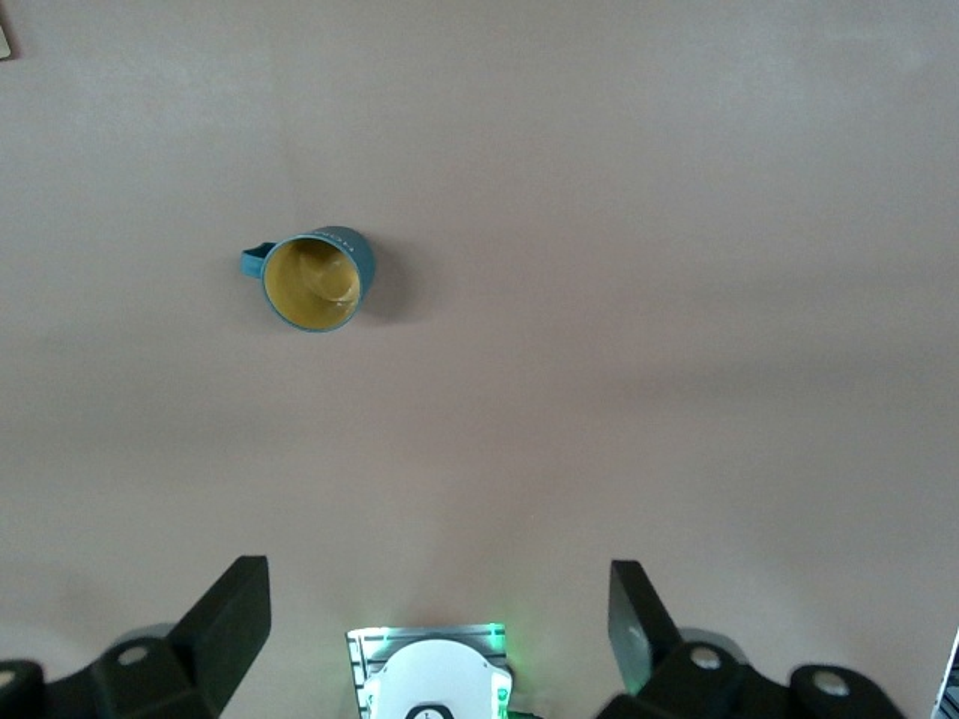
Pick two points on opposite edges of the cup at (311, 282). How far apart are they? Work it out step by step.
Physical size ≈ 10.2 cm
Edge pixels: (265, 295), (375, 266)
Apparent size = √((375 - 265)² + (295 - 266)²) = 114 px
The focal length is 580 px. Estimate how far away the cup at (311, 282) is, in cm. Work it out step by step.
Depth = focal length × physical size / apparent size = 580 × 10.2 / 114 = 51.9 cm
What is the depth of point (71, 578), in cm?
68.3
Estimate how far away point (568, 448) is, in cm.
63.5
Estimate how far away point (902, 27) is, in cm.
50.2
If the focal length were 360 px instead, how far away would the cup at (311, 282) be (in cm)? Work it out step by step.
Depth = focal length × physical size / apparent size = 360 × 10.2 / 114 = 32.2 cm
